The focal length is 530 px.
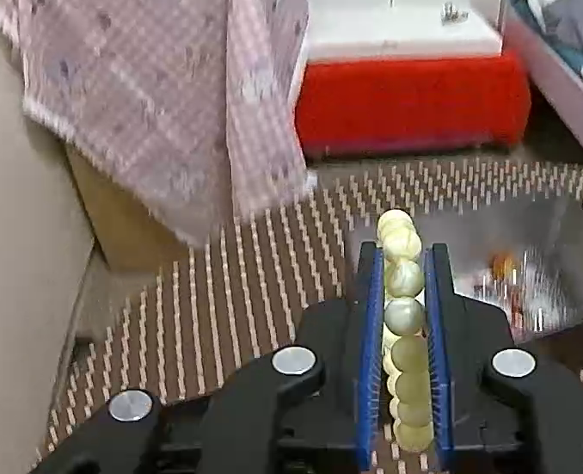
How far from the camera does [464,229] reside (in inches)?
11.98

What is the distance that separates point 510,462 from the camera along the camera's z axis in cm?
6.4

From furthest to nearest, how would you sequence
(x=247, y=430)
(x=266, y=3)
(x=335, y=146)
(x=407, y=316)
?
(x=335, y=146), (x=266, y=3), (x=407, y=316), (x=247, y=430)

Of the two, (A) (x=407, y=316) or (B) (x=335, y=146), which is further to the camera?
(B) (x=335, y=146)

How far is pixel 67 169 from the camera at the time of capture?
1.13 metres

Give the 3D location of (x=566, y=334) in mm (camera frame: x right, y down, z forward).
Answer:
(132, 54, 237)

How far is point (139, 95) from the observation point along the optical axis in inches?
37.76

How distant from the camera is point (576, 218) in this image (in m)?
0.29

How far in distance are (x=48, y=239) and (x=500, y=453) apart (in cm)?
112.7

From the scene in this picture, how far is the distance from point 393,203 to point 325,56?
1.07m

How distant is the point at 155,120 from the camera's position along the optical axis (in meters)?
0.99

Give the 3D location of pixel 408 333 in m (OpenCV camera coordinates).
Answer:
(0.026, 0.022, 0.117)

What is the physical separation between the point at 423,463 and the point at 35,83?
37.34 inches

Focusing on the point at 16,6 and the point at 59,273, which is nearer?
the point at 16,6

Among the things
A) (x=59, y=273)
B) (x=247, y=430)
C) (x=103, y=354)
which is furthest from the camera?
(x=59, y=273)

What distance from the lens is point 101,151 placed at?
1.04m

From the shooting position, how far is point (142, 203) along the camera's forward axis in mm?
1159

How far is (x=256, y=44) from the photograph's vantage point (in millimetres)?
860

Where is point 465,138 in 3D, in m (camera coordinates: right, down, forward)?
(0.519, -0.289, 1.510)

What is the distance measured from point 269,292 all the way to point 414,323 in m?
0.24

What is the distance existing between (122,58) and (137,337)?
0.73 meters

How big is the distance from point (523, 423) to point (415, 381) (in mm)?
51

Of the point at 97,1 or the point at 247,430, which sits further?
the point at 97,1
